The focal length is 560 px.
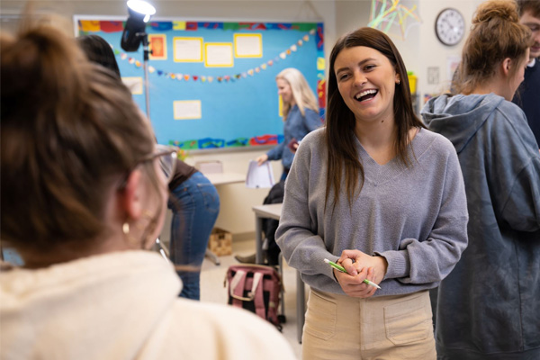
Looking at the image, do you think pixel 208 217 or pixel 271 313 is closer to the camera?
pixel 208 217

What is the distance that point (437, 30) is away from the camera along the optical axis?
4.80 m

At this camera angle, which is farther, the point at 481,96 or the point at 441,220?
the point at 481,96

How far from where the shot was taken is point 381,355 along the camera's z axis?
1.43 m

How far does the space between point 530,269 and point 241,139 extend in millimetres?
4027

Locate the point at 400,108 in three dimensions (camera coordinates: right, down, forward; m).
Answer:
(0.36, -0.20, 1.55)

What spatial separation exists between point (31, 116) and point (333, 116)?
1.07 m

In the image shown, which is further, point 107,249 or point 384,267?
point 384,267

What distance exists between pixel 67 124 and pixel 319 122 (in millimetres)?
3690

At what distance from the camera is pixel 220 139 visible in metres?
5.54

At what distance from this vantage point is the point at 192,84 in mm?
5371

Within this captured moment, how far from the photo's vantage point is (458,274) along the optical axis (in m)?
1.91

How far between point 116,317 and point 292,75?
377 cm

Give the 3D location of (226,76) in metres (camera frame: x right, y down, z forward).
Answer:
(-0.43, -1.01, 5.47)

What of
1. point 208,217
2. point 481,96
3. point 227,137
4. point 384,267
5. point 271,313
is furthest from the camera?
point 227,137

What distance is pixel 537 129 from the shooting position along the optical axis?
2.24m

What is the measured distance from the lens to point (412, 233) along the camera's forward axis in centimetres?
147

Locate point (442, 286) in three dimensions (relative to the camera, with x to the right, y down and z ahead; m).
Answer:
(0.60, 0.37, 1.94)

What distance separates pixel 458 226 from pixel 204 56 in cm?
428

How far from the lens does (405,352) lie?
56.2 inches

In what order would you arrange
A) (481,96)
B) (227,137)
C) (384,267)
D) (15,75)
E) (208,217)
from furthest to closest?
(227,137)
(208,217)
(481,96)
(384,267)
(15,75)

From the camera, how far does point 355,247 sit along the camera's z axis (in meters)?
1.46

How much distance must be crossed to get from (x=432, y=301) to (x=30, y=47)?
191 cm
